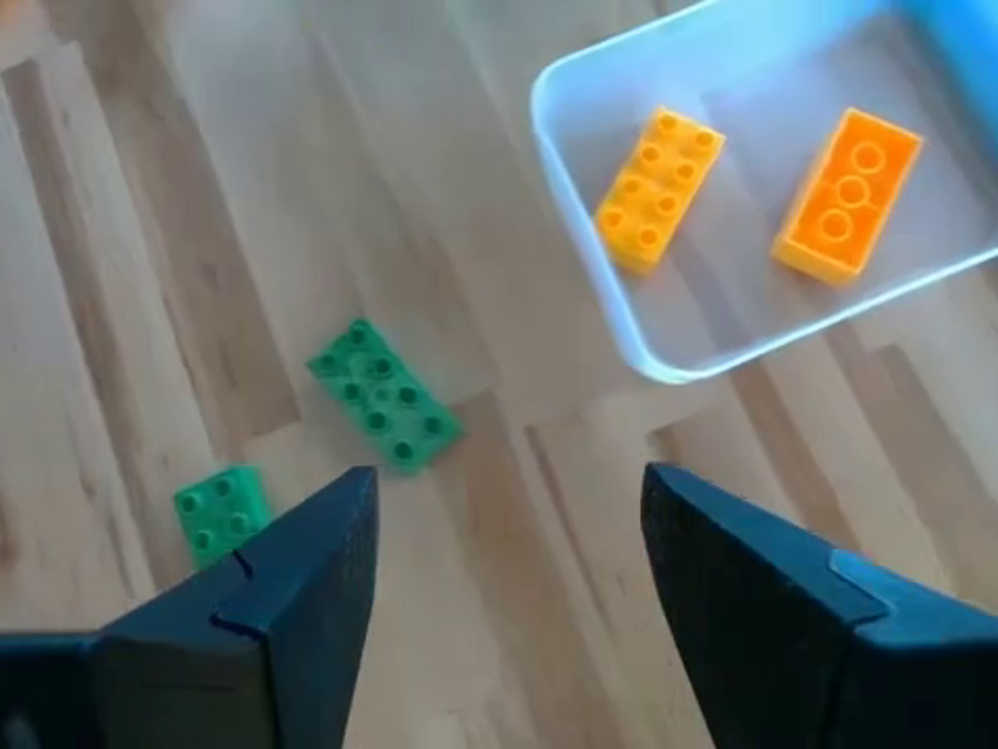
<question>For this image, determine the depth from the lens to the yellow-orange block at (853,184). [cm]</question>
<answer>Close to 27cm.</answer>
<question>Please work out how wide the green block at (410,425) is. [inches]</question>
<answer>Probably around 1in.</answer>
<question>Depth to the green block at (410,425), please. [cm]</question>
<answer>It's about 28cm away.</answer>
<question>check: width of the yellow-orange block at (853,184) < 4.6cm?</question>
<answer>Yes</answer>
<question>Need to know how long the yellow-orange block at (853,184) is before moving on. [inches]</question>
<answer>Somewhere around 3in.</answer>
